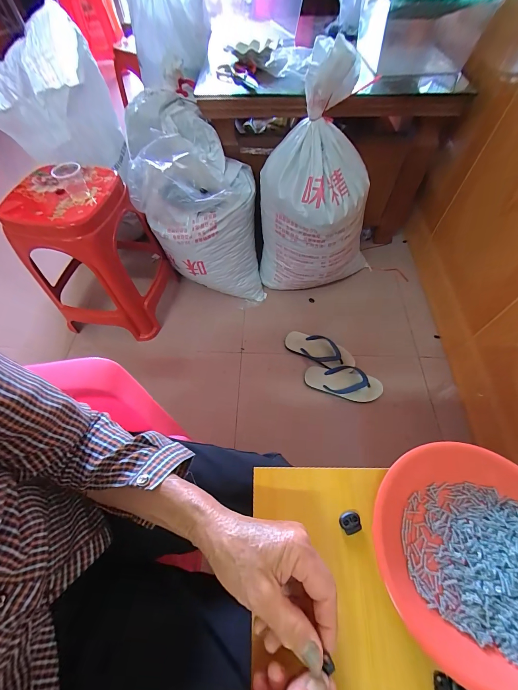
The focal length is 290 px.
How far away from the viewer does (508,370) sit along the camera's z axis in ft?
2.326

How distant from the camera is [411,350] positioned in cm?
96.3

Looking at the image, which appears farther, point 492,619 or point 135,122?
point 135,122

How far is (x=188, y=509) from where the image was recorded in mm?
270

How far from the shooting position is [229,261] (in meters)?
0.936

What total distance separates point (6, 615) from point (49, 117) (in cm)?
104.8

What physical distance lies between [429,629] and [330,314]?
2.852ft

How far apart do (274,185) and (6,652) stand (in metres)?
0.926

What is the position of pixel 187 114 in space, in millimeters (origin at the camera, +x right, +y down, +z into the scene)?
(-204, -654, 817)

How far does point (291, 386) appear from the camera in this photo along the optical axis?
91.4 centimetres

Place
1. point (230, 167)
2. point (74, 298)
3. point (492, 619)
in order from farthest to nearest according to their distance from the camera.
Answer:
point (74, 298) > point (230, 167) > point (492, 619)

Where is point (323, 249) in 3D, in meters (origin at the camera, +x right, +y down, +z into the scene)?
(0.190, -0.284, 0.853)

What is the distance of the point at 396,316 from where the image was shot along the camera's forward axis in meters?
1.028

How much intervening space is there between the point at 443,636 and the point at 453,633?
1.3cm

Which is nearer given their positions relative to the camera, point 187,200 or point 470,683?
point 470,683

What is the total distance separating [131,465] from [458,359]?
951mm

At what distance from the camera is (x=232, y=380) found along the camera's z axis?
3.040 feet

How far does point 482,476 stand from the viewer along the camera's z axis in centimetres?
31.9

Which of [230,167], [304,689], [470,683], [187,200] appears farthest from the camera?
[230,167]

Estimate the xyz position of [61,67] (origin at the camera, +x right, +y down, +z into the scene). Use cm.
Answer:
(-57.3, -80.5, 83.7)

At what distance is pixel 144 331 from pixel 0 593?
783 mm

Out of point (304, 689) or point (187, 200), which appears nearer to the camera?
point (304, 689)

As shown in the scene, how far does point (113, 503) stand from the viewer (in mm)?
321
